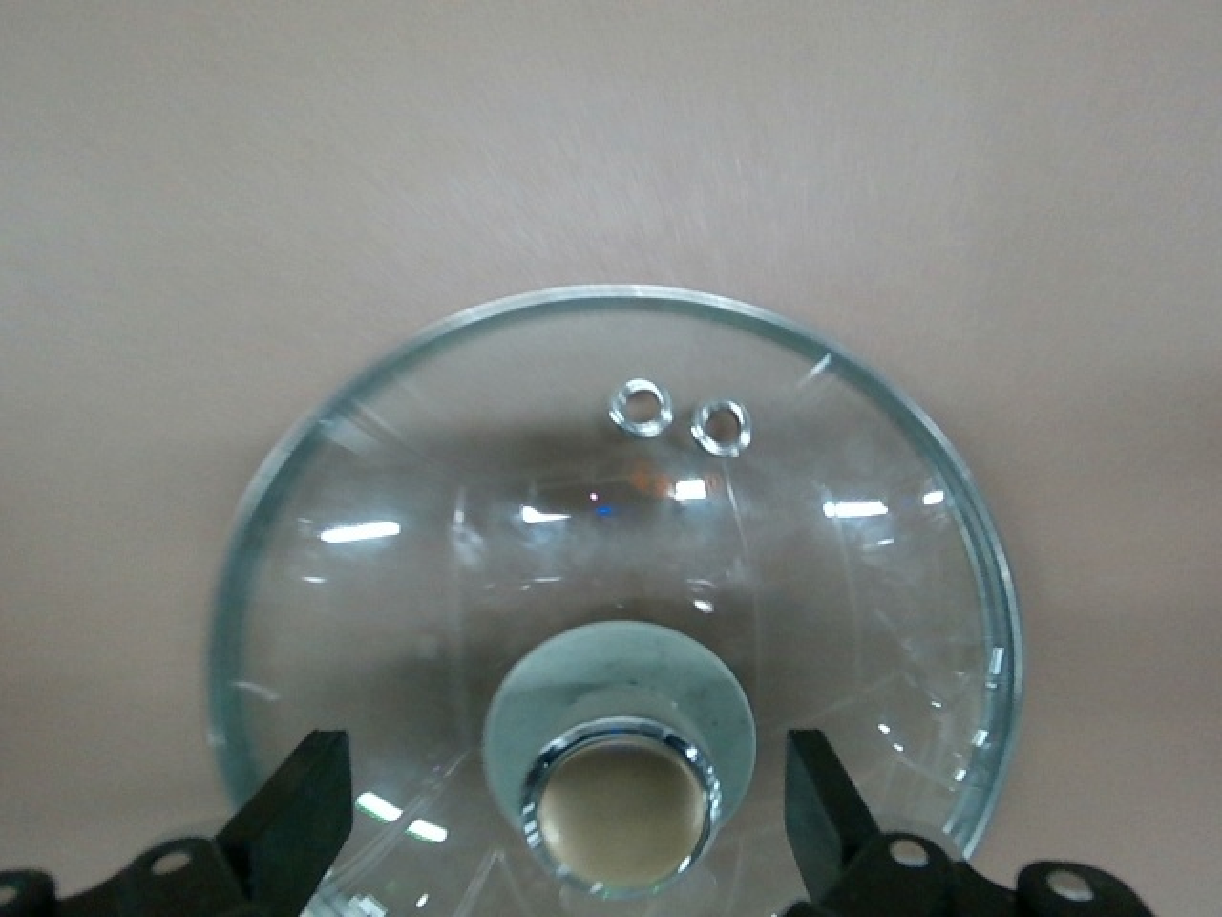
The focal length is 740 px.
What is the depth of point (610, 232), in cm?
20.4
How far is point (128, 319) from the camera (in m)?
0.205
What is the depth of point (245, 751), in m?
0.225
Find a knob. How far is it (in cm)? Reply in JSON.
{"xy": [615, 818], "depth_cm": 16.6}
